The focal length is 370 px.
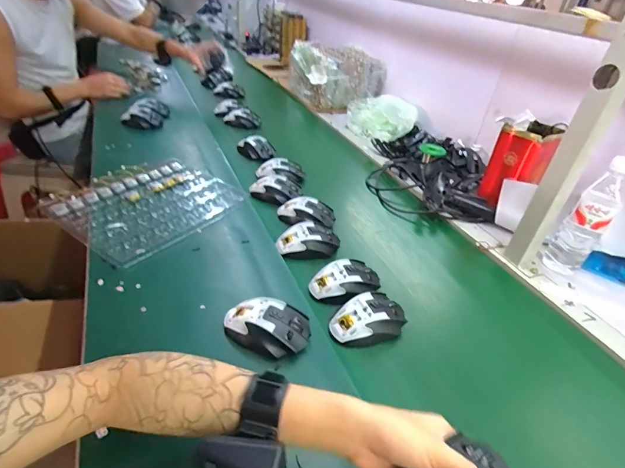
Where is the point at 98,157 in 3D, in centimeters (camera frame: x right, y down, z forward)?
(-54.1, -19.3, 93.5)

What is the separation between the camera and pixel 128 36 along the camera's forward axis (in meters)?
1.613

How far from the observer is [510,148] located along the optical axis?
0.794 meters

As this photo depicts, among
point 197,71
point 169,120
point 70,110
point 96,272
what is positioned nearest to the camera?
point 96,272

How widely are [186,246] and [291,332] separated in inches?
10.62

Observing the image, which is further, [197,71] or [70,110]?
[197,71]

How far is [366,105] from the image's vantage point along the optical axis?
126.3 centimetres

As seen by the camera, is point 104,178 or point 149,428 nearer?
point 149,428

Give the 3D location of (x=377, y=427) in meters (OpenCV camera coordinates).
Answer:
(0.054, 0.160, 0.306)

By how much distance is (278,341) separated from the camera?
48.2 centimetres

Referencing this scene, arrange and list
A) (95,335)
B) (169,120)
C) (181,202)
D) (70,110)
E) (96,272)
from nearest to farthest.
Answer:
(95,335)
(96,272)
(181,202)
(169,120)
(70,110)

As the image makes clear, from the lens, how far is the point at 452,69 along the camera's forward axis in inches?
65.16

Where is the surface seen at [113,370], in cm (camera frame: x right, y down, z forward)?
(-18.3, 12.5, 34.2)

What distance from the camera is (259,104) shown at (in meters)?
1.644

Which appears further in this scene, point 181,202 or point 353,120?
point 353,120

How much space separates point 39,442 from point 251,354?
0.248m

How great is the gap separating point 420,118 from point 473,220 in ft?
1.829

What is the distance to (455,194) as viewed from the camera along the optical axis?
845 mm

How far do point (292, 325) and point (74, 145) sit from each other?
52.10 inches

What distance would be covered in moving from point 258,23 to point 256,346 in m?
2.072

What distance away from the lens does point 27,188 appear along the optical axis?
1.393m

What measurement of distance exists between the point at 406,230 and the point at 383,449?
55.5 cm

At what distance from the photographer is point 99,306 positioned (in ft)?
1.728
